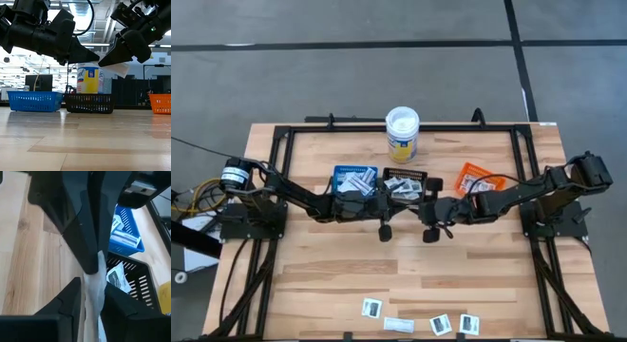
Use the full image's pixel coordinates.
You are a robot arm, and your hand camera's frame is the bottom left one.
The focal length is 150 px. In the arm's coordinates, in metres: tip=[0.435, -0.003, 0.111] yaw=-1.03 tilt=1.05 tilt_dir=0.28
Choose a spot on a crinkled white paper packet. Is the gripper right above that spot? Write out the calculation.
Crinkled white paper packet: at (94, 283)
Spot straight below the gripper: (45, 323)
Error right in the picture ~ -0.008 m, after correcting for the viewing angle (in raw pixels, the point is right of the landing spot)
Error up in the picture ~ -0.010 m, after correcting for the viewing angle (in raw pixels, the point is above the landing spot)
Picture right, in the arm's axes = (cos(yaw), sin(yaw)) = (cos(-1.03), sin(-1.03)) = (0.515, -0.857)
Picture up, in the arm's axes = (-sin(yaw), cos(yaw)) = (0.857, 0.515)
Move = error right * picture right + error up * picture up = -0.008 * (0.515, -0.857) + (-0.010) * (0.857, 0.515) = (-0.013, 0.002) m
Target = tip + move = (0.435, -0.003) + (-0.013, 0.002) = (0.422, -0.001) m
Length of the move = sqrt((-0.013)**2 + 0.002**2) = 0.013 m
Lined up (within 0.02 m)? 0.013 < 0.02, so yes
